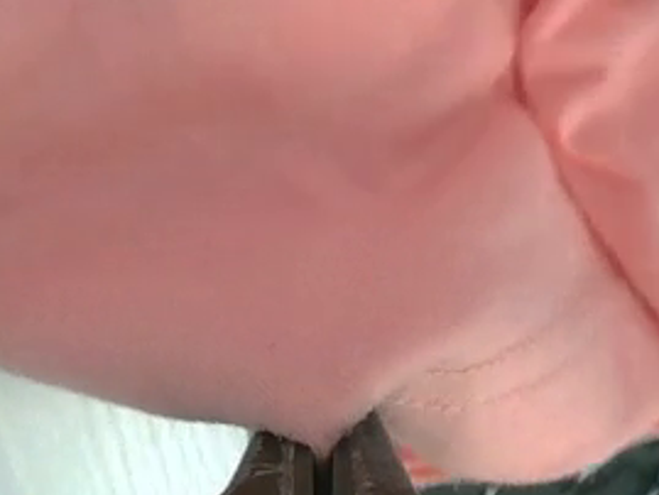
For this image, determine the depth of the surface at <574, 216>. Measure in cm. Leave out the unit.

19.5

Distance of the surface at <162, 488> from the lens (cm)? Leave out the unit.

21.1

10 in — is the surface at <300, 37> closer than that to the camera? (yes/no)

Yes.

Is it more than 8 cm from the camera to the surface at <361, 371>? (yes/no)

Yes.

